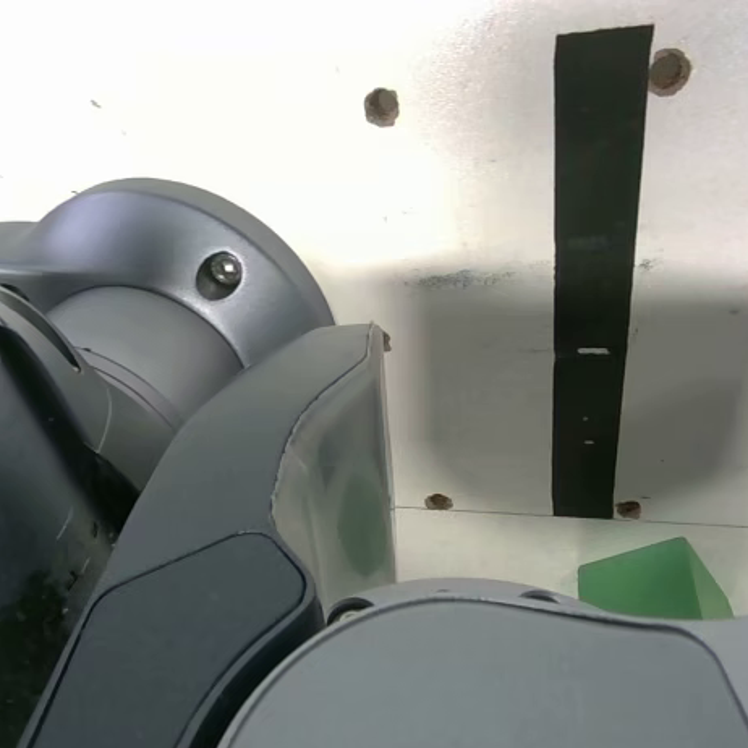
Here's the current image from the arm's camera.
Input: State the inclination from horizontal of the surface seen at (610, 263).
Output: 0°
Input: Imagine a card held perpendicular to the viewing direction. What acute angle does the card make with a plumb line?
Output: 53°
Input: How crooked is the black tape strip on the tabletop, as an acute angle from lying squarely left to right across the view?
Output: 81°
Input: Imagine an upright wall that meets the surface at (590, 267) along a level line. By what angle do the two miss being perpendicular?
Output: 0°
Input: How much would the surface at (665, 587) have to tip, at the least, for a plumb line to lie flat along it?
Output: 24°
